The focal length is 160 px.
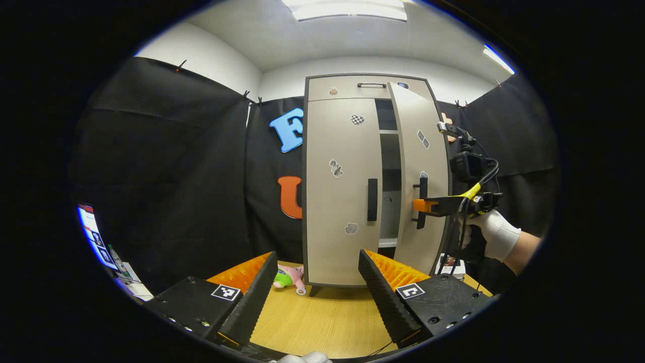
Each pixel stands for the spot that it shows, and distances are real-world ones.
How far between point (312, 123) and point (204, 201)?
75.2cm

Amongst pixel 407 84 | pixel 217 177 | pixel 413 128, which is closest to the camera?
pixel 413 128

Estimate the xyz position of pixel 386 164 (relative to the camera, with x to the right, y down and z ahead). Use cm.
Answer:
(34.3, -11.5, 77.7)

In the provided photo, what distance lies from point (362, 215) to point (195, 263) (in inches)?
37.31

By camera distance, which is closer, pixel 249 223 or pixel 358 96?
pixel 358 96

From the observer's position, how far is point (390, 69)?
4.023ft

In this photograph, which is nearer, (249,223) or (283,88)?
(249,223)

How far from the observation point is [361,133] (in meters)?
0.524

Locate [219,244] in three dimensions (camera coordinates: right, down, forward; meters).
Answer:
(-0.612, 0.419, 0.784)

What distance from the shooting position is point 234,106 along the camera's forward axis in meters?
0.903

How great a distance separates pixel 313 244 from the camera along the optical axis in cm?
55.4

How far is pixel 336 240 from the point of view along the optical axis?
542 millimetres

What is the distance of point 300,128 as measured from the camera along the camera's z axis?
1030mm

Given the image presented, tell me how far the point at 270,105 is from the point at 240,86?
2.282 feet

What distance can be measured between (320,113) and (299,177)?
55.9cm

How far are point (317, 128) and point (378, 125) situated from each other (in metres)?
0.221

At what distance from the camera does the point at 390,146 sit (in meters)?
0.716

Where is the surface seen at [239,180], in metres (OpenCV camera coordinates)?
(-0.532, -0.030, 0.965)

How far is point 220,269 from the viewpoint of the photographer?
0.738 m

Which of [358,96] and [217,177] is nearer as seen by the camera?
[358,96]

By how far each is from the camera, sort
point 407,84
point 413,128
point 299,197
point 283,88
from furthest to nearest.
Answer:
point 283,88
point 299,197
point 407,84
point 413,128

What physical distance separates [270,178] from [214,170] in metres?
0.380

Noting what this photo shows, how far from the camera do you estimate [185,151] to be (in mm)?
635
